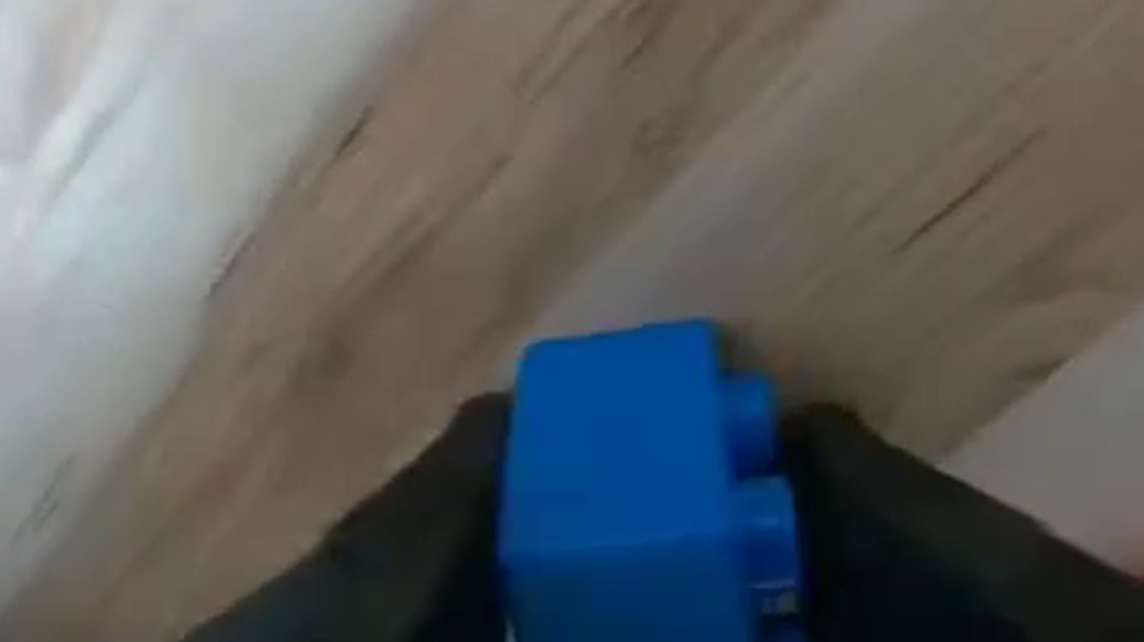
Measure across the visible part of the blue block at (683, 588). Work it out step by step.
Real size ≈ 2.4 cm
Endpoints: (509, 610), (799, 574)
Size in the image = √((799 − 509)² + (610 − 574)²) = 292 px
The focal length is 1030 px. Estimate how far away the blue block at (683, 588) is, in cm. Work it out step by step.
Distance = focal length × real size / size in the image = 1030 × 2.4 / 292 = 8.5 cm
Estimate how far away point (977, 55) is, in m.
0.09
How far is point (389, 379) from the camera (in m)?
0.11
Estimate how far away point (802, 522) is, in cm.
9.6
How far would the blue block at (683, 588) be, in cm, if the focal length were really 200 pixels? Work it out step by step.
Distance = focal length × real size / size in the image = 200 × 2.4 / 292 = 1.6 cm
